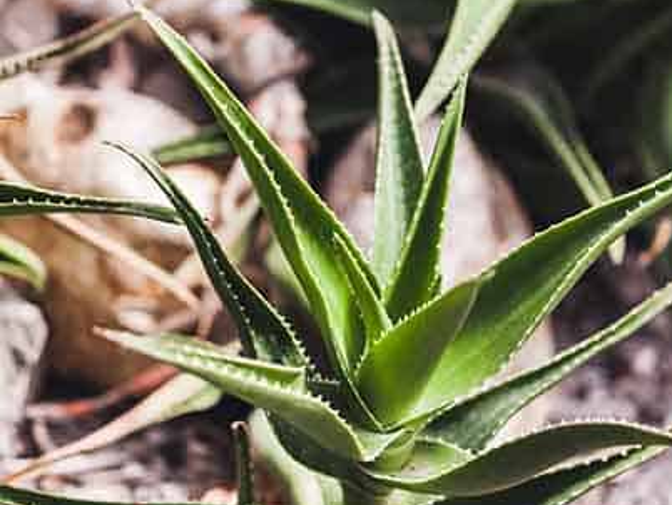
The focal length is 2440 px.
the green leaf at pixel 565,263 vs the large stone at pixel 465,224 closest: the green leaf
